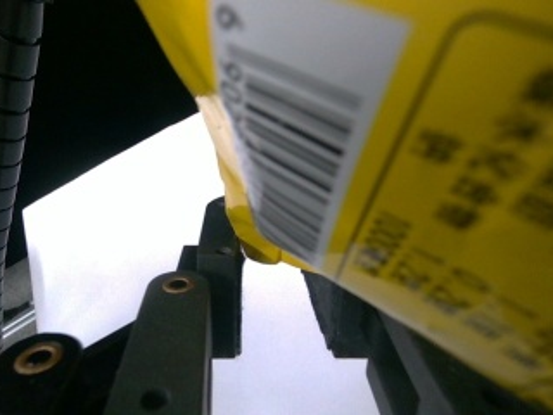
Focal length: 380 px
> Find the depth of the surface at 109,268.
29.0 cm
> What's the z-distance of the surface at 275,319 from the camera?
22.9 cm
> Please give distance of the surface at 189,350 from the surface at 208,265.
2.7 cm
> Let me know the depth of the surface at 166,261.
28.0 cm
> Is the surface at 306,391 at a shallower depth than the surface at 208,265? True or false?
false
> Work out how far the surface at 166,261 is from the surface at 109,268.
5.1 cm
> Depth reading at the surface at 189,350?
5.9 cm
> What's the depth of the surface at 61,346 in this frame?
5.9 cm
